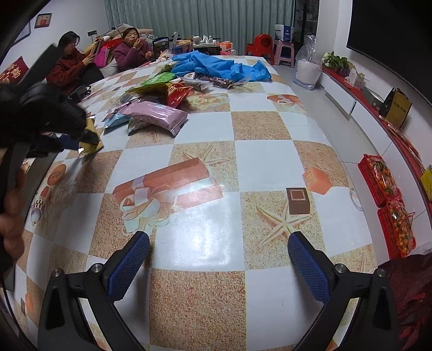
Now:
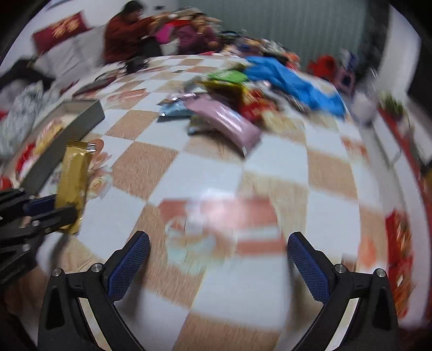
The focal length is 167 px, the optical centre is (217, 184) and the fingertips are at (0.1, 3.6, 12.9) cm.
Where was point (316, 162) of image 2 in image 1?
[242, 121]
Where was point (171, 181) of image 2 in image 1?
[119, 172]
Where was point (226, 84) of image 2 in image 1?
[154, 86]
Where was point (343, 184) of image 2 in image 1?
[272, 130]
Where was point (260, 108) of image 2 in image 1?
[183, 95]
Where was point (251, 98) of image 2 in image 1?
[173, 89]
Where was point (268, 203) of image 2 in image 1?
[198, 162]
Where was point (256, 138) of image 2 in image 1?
[181, 118]
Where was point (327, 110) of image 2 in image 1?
[252, 77]
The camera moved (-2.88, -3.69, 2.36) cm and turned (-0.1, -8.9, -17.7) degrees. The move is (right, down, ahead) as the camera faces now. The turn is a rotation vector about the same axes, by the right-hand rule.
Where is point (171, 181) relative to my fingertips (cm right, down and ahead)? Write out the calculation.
In image 1: (119, 172)
Lens distortion: too large to triangulate
Estimated depth ≈ 14.3 cm
Right of the camera ≈ -4.1 cm
Down from the camera ≈ -0.3 cm
From the fingertips = (right, down, depth) - fingertips = (-4.1, -0.3, 14.3) - (0.1, 3.6, 12.9) = (-4.2, -3.9, 1.4) cm
Would the fingertips close on that exact spot? no
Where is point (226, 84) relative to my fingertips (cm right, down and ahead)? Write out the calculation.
In image 1: (154, 86)
Lens distortion: too large to triangulate
Estimated depth ≈ 19.8 cm
Right of the camera ≈ 1.2 cm
Down from the camera ≈ -13.6 cm
From the fingertips = (right, down, depth) - fingertips = (1.2, -13.6, 19.8) - (0.1, 3.6, 12.9) = (1.1, -17.2, 6.9) cm
Would the fingertips close on that exact spot? no
